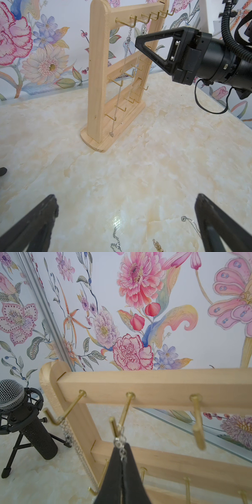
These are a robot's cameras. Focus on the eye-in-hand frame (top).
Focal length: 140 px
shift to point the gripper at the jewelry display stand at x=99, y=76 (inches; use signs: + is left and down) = (1.8, -1.8)
